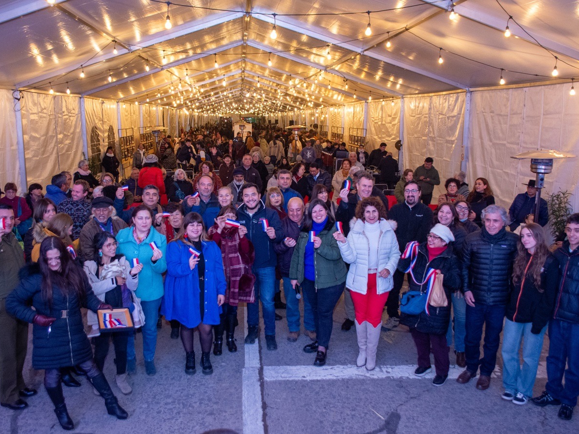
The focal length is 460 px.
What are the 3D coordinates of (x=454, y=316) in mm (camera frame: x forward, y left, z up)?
(4563, -1621, -975)

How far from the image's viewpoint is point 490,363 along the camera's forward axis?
4086 millimetres

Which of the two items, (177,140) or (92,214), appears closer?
(92,214)

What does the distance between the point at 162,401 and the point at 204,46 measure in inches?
406

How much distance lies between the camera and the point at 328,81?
1761 centimetres

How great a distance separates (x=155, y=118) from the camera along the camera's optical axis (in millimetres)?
25813

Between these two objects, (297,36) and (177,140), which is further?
(177,140)

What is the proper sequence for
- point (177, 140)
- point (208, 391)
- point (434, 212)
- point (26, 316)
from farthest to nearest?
point (177, 140)
point (434, 212)
point (208, 391)
point (26, 316)

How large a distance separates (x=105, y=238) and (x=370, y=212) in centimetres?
234

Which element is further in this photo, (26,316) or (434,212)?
(434,212)

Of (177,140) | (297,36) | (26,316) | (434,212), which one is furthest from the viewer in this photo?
(177,140)

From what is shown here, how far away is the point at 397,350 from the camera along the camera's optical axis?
485 centimetres

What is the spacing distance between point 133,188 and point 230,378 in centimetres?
461

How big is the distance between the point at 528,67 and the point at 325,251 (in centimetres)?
560

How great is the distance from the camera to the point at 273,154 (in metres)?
15.4

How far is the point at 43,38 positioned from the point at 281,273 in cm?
521

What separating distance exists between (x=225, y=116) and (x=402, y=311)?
68.9 metres

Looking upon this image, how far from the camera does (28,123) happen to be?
30.3 ft

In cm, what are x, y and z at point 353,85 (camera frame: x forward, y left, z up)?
(1674, -231, 477)

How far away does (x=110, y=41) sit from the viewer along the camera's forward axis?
28.8 feet

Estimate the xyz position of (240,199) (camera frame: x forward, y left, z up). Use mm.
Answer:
(6670, 718, 257)

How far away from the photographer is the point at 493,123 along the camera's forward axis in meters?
9.80

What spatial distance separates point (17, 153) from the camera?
8770 mm
